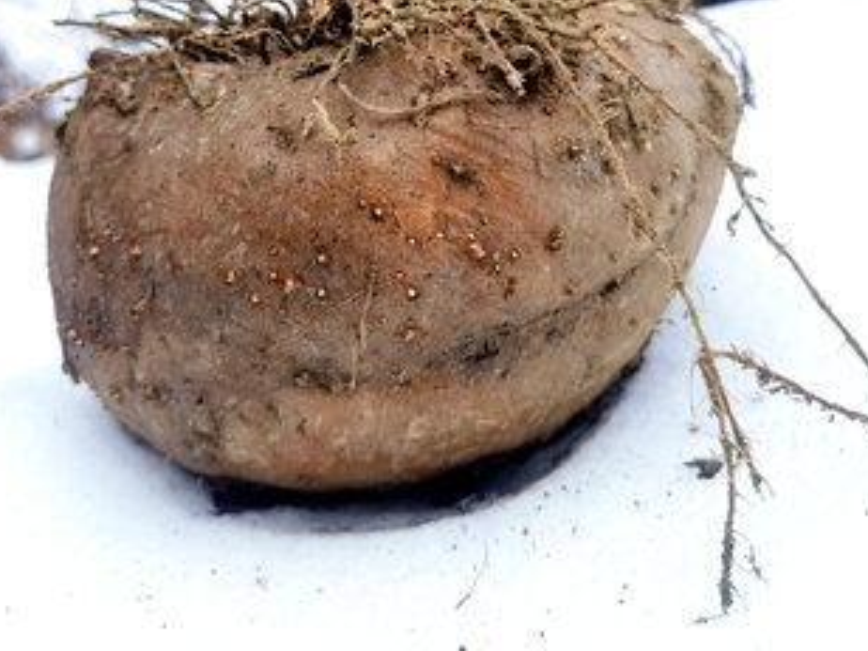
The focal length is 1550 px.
The surface at (460, 114) appears at a camera distance of 42.8 cm.
The camera depth at the root vegetable is 41.9 cm.
The estimated depth of the surface at (373, 102) from the camera is 43.0 cm.
A string stretched from the surface at (373, 102) to the root vegetable located at (373, 246) would measure 4.0 cm.
The image puts the surface at (466, 283) at a depth of 42.0 cm.
